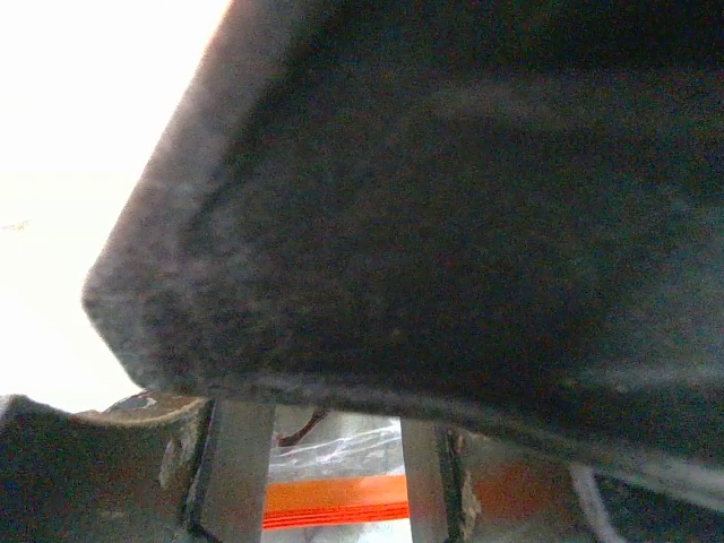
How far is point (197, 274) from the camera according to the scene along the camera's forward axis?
0.038 metres

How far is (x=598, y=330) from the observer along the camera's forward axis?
0.102ft

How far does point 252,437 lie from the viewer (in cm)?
10.0

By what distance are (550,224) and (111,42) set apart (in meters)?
0.213

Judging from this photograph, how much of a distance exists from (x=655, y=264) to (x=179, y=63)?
20.4cm

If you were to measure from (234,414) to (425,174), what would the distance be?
0.070 metres

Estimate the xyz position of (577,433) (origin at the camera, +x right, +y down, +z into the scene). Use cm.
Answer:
(1.5, 1.1, 3.0)

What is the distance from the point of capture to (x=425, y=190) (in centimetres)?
3.4

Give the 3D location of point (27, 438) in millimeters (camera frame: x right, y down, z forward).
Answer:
(-29, 14, 38)

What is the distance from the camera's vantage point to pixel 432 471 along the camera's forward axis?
82 millimetres

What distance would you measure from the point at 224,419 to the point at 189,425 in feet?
0.048

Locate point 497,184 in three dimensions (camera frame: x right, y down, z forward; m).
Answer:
(0.010, -0.007, 0.032)

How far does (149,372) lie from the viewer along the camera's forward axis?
37 millimetres

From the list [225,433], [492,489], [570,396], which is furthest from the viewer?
[225,433]

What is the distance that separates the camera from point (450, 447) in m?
0.078

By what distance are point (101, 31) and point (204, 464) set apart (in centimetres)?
18.9

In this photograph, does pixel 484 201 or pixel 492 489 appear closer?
pixel 484 201

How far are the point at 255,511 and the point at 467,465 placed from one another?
2.35 inches

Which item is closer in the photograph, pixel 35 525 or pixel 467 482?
pixel 35 525

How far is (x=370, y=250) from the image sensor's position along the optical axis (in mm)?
35

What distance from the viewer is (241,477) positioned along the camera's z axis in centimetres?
9.2

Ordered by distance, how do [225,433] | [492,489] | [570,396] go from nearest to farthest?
[570,396] → [492,489] → [225,433]
